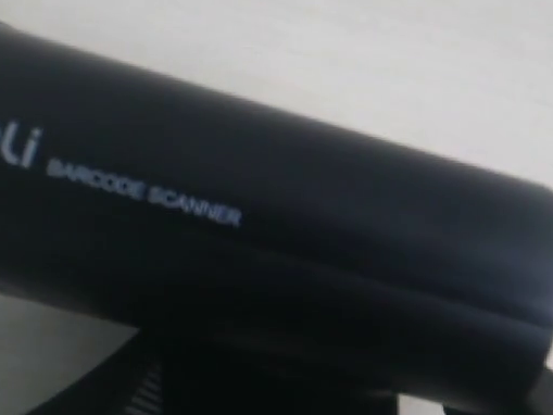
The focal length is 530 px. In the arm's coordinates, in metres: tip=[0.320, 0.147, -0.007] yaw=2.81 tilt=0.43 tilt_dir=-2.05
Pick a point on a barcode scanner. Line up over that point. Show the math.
Barcode scanner: pixel (267, 260)
Going straight down, the gripper lands at: (318, 329)
Error right in the image ≈ -0.013 m
Error up in the image ≈ 0.021 m
Image right, in the arm's axes = (cos(yaw), sin(yaw)) = (cos(2.81), sin(2.81)) = (-0.946, 0.326)
Image up, in the arm's axes = (-sin(yaw), cos(yaw)) = (-0.326, -0.946)
Move = error right × image right + error up × image up = -0.013 × (-0.946, 0.326) + 0.021 × (-0.326, -0.946) = (0.005, -0.024) m
Goal = tip + move = (0.320, 0.147) + (0.005, -0.024) = (0.325, 0.123) m
Length of the move = √(0.005² + (-0.024)²) = 0.025 m
Lined up before the move (within 0.02 m)? 0.025 ≥ 0.02, so no
